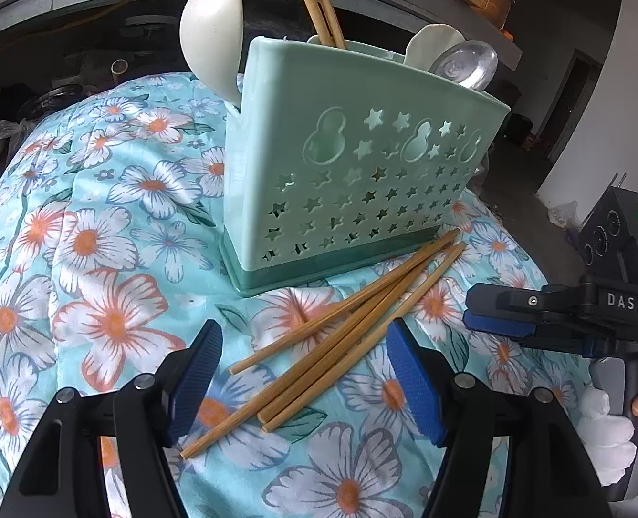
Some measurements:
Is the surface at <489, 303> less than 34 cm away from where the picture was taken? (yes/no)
yes

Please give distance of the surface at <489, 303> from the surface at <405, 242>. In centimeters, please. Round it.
10 cm

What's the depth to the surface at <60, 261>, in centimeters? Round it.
12 cm

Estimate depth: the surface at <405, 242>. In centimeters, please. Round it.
23 cm

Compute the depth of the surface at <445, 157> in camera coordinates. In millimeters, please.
170 mm

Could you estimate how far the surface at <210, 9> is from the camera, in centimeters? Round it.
8 cm

